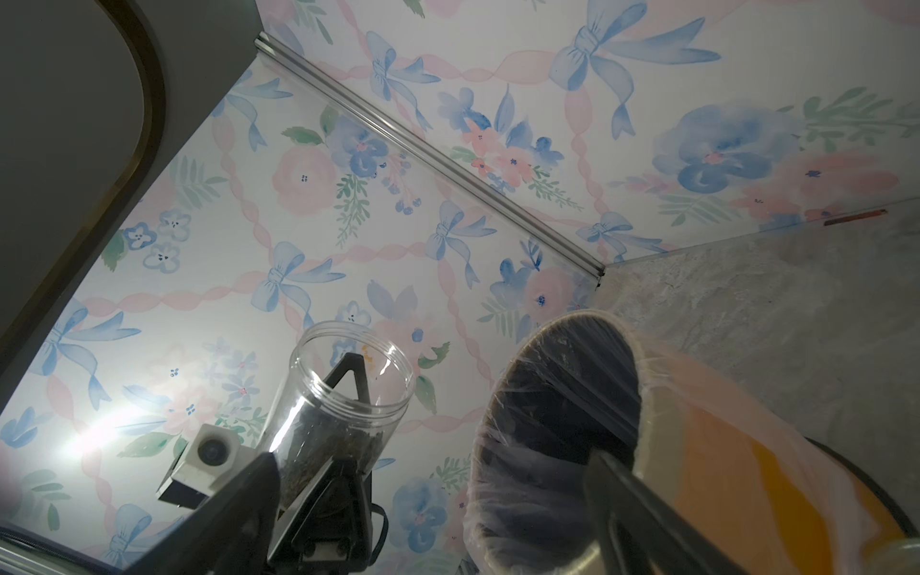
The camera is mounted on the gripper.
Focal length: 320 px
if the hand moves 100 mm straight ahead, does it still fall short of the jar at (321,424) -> no
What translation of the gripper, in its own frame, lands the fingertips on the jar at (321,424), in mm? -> left: 75 mm, down: 72 mm and forward: 81 mm
